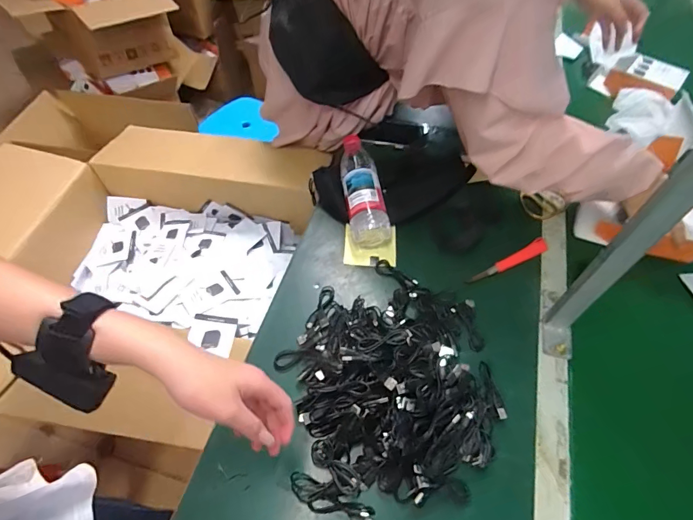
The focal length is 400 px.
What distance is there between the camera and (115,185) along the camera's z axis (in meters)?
0.88

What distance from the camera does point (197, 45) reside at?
195.5 cm

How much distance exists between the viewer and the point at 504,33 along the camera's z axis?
470mm

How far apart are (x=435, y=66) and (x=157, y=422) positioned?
702 mm

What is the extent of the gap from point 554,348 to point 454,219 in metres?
0.25

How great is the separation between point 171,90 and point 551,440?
1779mm

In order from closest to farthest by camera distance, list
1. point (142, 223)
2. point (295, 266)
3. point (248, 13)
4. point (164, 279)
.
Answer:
point (295, 266) < point (164, 279) < point (142, 223) < point (248, 13)

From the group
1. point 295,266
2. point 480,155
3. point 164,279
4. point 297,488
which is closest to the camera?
point 297,488

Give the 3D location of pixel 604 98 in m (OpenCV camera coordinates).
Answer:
(0.621, -0.390, 0.974)

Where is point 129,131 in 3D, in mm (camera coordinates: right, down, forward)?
(-508, -302, 946)

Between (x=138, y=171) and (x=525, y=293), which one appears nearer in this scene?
(x=525, y=293)

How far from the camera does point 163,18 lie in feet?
5.17

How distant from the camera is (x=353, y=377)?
0.50 metres

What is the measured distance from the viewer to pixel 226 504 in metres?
0.47

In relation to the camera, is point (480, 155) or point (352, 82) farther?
point (352, 82)

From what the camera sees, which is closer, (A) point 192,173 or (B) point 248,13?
(A) point 192,173

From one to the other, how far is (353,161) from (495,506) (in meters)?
0.56

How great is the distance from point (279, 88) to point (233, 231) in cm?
32.0

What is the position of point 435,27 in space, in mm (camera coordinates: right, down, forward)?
(109, -286, 497)

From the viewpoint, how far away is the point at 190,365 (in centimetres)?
31.7

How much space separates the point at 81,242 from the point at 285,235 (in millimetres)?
436

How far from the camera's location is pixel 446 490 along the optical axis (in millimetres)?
470

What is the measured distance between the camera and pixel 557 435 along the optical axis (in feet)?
1.69
